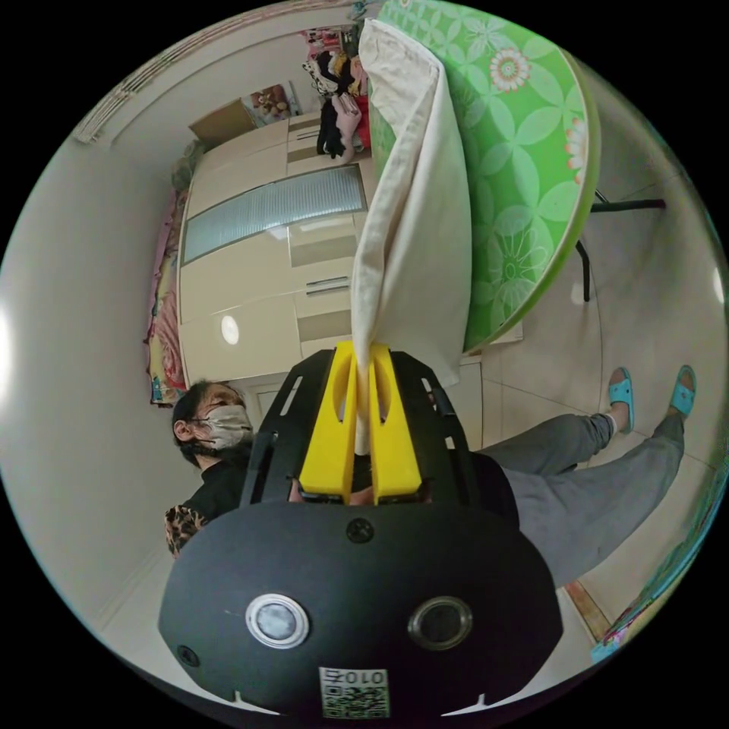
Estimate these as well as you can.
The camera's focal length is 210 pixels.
Pixel <346, 298> has a depth from the camera of 5.0 ft.
From the viewpoint of this photo, pixel <193, 379> is 5.3 ft away.
The distance from pixel <346, 298> to pixel <193, 379> is 5.2 ft.
